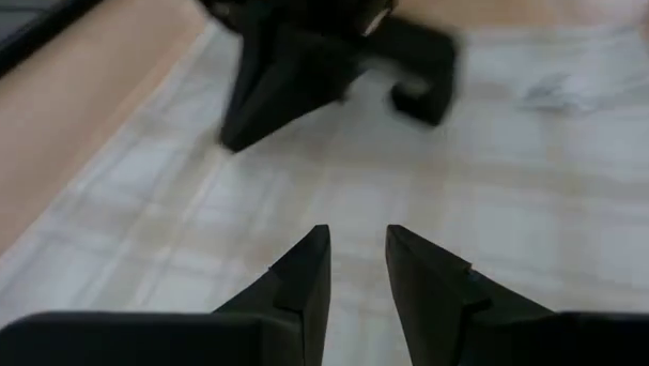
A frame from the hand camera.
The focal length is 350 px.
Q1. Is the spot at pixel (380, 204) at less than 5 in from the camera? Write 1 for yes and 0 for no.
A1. 0

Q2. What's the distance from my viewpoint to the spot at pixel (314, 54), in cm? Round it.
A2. ~18 cm

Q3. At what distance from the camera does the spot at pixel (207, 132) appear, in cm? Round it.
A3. ~27 cm

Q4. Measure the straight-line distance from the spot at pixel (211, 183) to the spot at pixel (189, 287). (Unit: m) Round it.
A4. ~0.07 m

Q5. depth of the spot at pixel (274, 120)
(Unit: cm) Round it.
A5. ~21 cm

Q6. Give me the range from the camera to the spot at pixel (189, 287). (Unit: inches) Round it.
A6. ~7 in

